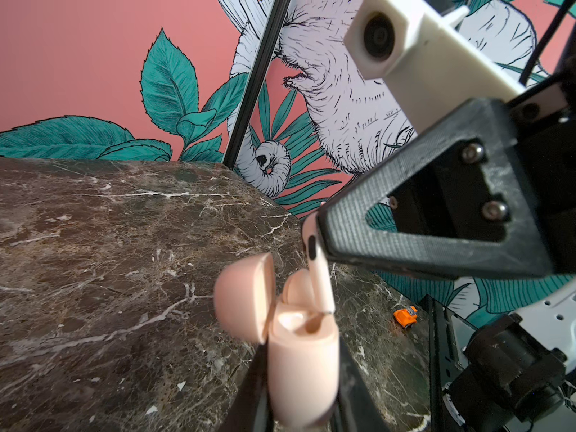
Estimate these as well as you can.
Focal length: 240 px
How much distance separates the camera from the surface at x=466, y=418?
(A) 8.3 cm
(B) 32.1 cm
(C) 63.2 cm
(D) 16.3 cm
B
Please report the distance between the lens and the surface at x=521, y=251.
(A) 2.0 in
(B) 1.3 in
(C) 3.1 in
C
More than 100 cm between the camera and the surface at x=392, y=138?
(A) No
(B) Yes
A
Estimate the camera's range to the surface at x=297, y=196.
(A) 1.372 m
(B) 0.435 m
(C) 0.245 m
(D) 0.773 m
D
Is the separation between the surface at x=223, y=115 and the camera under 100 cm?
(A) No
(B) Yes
B
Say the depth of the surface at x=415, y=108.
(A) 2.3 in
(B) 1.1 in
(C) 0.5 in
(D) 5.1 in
D
